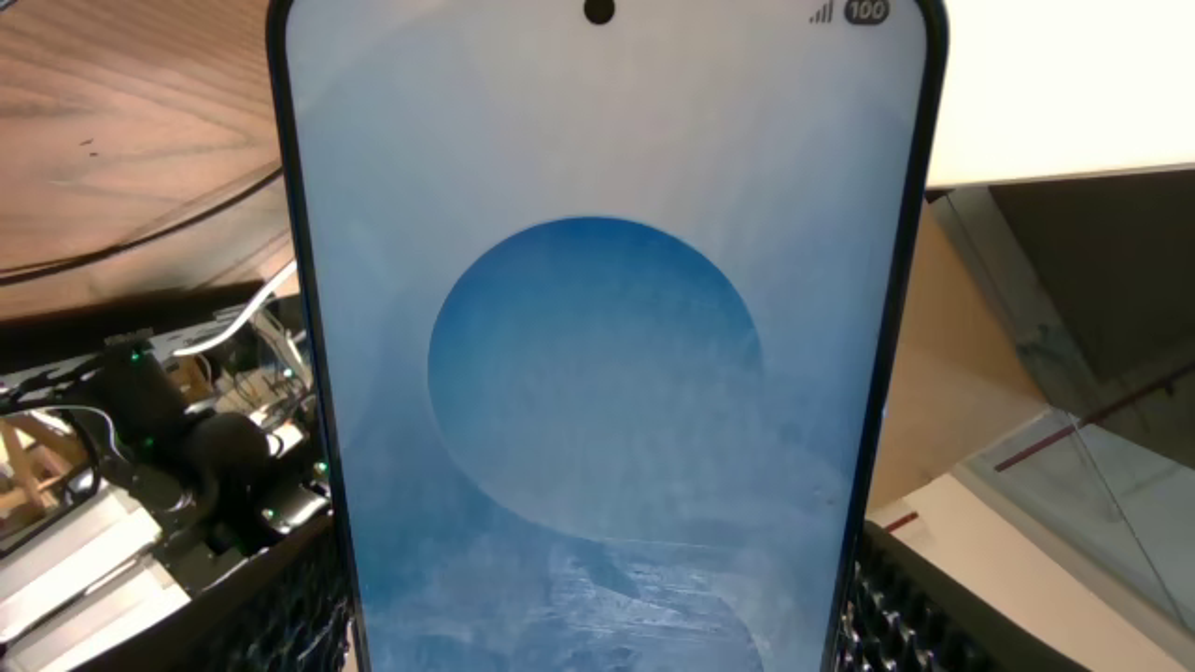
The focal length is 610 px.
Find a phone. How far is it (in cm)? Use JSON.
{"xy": [607, 180], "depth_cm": 7.2}
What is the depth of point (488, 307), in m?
0.077
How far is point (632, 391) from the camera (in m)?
0.080
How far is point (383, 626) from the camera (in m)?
0.094
